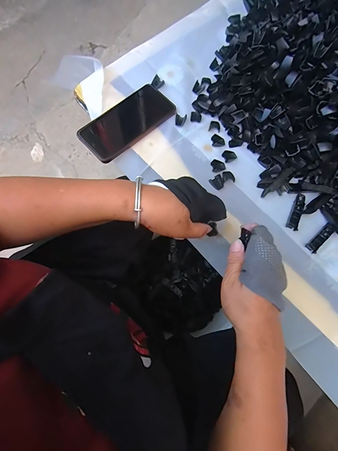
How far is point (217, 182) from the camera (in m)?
0.417
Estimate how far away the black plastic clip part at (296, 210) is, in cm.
40.3
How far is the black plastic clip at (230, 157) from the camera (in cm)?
43.2
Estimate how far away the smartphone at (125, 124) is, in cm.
44.3
